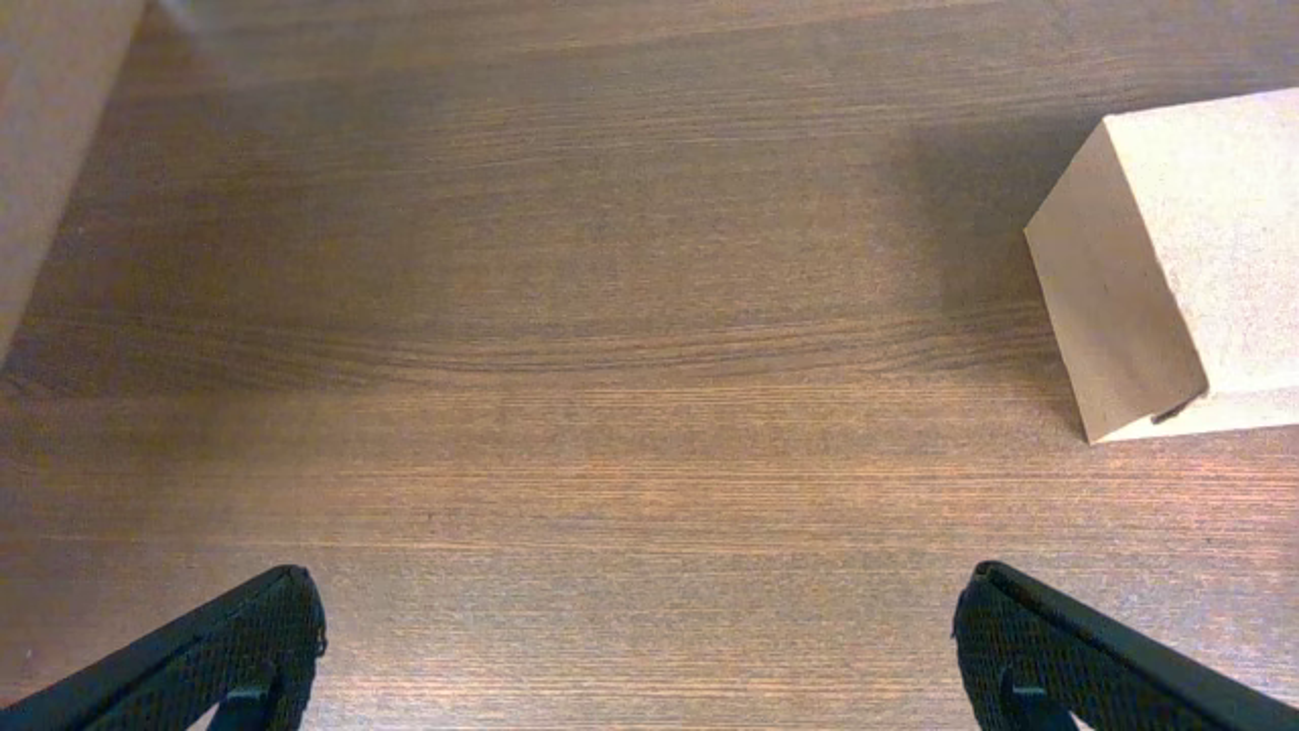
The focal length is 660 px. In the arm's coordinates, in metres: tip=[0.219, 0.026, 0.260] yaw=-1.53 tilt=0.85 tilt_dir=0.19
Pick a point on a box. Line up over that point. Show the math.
Box: at (1161, 232)
Spot straight below the gripper: (732, 621)
Error right in the image ≈ 0.191 m
Error up in the image ≈ 0.151 m
Image right, in the arm's axes = (cos(yaw), sin(yaw)) = (cos(-1.53), sin(-1.53)) = (0.041, -0.999)
Image up, in the arm's axes = (-sin(yaw), cos(yaw)) = (0.999, 0.041)
Move = error right · image right + error up · image up = 0.191 · (0.041, -0.999) + 0.151 · (0.999, 0.041) = (0.159, -0.185) m
Target = tip + move = (0.219, 0.026) + (0.159, -0.185) = (0.378, -0.159) m
Distance to move = √(0.159² + (-0.185)²) = 0.244 m
Lined up before the move (within 0.02 m)? 0.244 ≥ 0.02, so no
